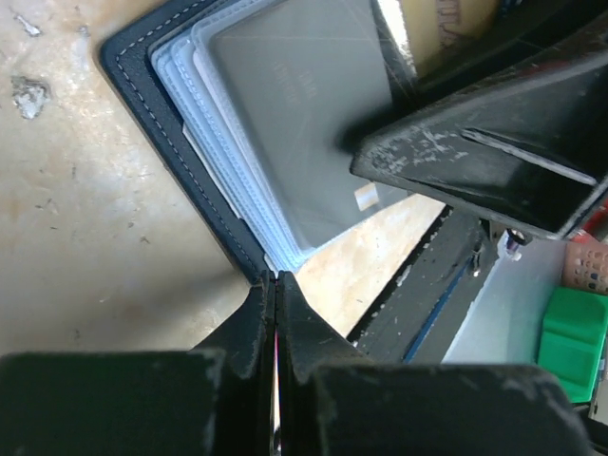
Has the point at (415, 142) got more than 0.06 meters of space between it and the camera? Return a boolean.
True
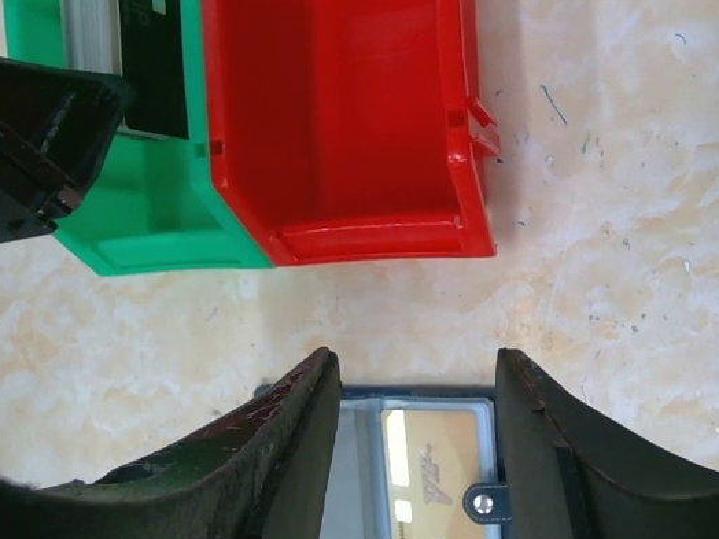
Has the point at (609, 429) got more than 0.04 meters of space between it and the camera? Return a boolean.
True
